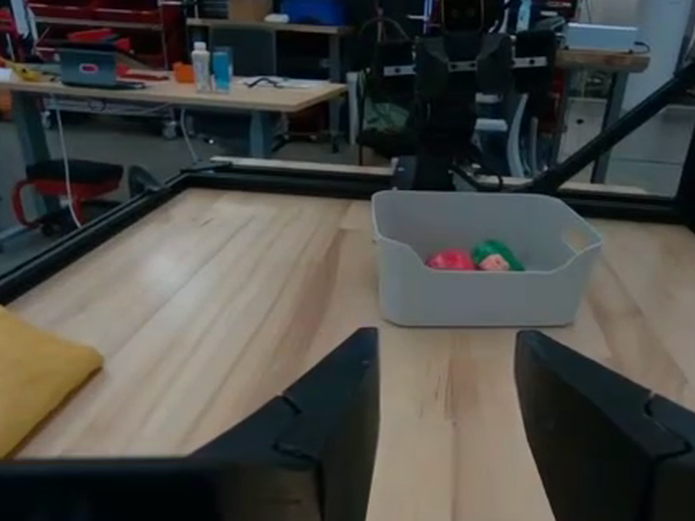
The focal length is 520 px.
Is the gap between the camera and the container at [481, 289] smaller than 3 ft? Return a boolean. true
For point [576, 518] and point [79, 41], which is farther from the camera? Point [79, 41], it's more distant.
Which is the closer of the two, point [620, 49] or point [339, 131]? Looks like point [620, 49].
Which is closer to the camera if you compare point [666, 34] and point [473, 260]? The nearer one is point [473, 260].
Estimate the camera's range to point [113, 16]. The camera is 15.4 ft from point [113, 16].
